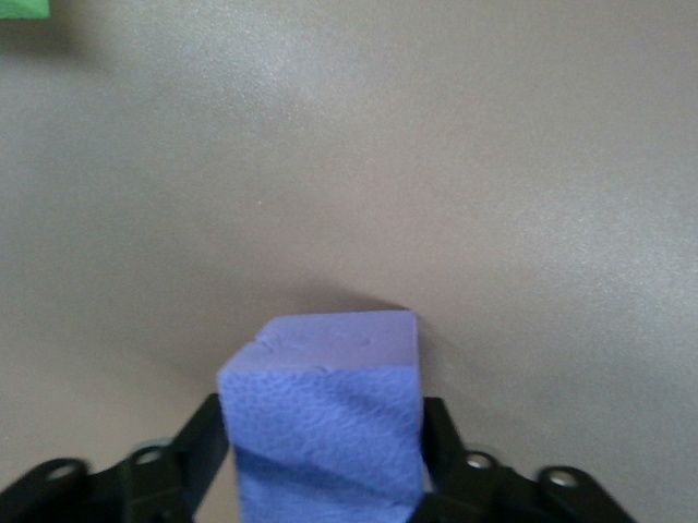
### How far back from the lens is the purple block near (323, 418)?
Its depth is about 11.4 cm.

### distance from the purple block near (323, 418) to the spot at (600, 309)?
About 11.8 cm, straight-line.

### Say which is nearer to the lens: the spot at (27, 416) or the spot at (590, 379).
Should be the spot at (590, 379).

